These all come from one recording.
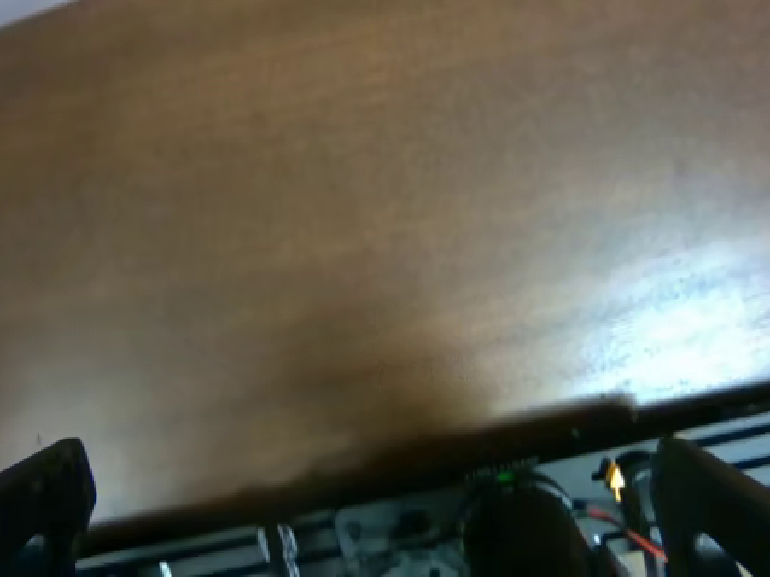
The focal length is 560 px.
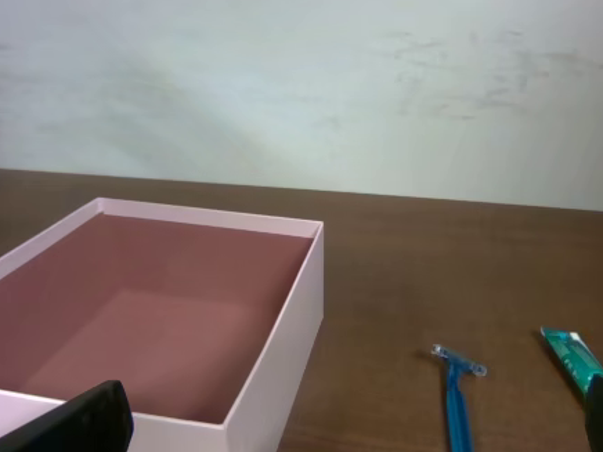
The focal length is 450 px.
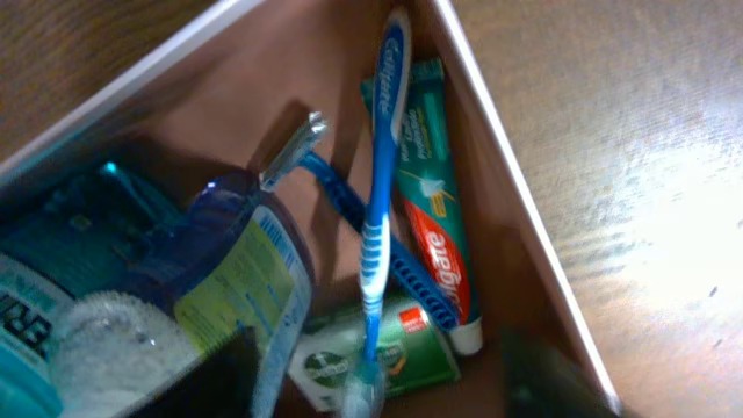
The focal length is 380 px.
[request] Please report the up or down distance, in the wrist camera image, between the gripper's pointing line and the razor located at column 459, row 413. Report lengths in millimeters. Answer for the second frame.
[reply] 160 mm down
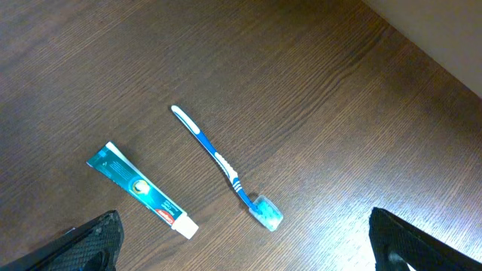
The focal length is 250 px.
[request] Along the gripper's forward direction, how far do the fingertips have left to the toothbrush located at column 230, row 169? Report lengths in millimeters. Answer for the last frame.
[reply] 170 mm
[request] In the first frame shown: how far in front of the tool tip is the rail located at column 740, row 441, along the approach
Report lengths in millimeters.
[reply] 171 mm
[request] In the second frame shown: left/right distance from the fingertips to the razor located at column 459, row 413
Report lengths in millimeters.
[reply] 76 mm right
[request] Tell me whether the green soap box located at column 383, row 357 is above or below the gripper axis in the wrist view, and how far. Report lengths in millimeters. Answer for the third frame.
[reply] 81 mm down
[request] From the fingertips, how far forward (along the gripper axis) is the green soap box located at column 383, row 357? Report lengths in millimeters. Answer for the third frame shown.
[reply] 74 mm
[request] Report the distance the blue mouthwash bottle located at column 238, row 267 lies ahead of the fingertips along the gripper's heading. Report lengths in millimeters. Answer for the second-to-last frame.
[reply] 44 mm
